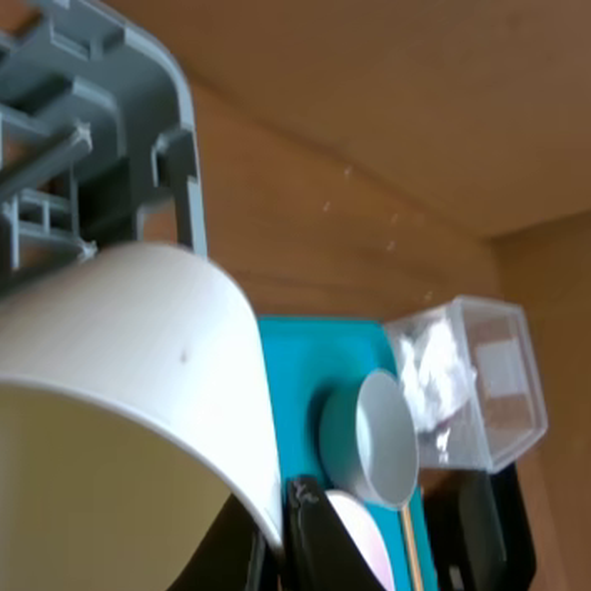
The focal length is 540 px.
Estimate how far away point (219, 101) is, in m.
0.478
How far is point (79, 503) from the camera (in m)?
0.120
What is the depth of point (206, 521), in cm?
11.8
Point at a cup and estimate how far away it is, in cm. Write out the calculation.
Pixel: (349, 436)
Edge pixels: (368, 376), (368, 501)
Apparent size = 501 - 376 = 125 px
True size ≈ 10.8 cm
Distance from the camera = focal length · true size / apparent size = 540 · 10.8 / 125 = 46.7 cm
